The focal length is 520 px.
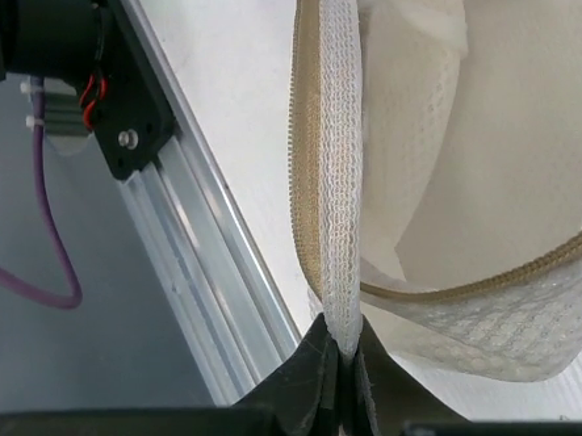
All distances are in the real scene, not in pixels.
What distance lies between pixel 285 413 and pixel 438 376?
18.7 centimetres

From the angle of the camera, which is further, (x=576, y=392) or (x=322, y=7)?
(x=576, y=392)

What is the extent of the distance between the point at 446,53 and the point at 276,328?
181 mm

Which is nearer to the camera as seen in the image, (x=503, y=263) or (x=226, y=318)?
(x=503, y=263)

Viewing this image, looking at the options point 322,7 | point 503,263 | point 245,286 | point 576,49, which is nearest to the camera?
point 322,7

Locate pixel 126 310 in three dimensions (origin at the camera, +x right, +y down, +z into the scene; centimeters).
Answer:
(-12.3, 7.0, 40.2)

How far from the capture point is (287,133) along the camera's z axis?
289 millimetres

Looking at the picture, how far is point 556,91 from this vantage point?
0.653 ft

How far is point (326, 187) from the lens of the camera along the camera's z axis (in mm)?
108

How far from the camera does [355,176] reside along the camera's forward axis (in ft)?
0.353

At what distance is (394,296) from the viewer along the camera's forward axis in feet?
0.411

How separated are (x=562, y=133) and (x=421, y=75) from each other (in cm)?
6.4

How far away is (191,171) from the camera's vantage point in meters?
0.340

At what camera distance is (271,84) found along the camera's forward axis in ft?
0.963

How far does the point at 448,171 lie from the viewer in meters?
0.226

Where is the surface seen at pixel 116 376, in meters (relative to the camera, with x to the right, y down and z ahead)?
(-0.139, 0.127, 0.423)

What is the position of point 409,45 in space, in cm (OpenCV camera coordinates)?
(4.4, -6.4, 19.0)

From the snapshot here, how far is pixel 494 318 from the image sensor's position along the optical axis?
0.428 ft

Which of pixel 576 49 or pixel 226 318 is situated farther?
pixel 226 318

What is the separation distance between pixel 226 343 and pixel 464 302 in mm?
231

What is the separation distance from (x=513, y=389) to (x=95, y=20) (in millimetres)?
332

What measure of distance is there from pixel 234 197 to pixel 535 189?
17.6cm

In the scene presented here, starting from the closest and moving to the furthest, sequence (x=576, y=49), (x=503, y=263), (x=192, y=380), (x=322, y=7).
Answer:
(x=322, y=7) → (x=576, y=49) → (x=503, y=263) → (x=192, y=380)
